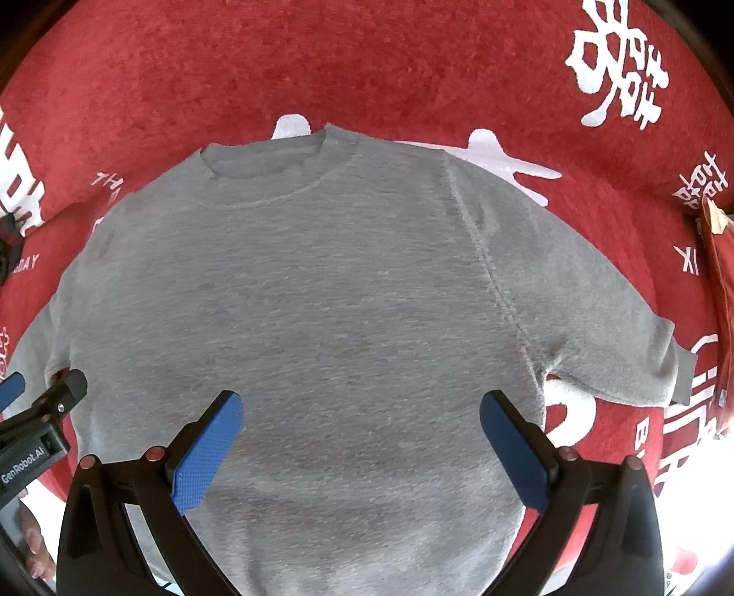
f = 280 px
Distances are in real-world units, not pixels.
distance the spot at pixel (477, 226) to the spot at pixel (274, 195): 6 inches
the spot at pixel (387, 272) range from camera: 7 inches
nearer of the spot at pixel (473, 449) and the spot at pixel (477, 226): the spot at pixel (473, 449)
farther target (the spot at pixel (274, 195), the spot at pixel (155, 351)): the spot at pixel (274, 195)
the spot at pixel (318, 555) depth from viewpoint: 5 inches
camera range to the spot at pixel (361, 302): 7 inches
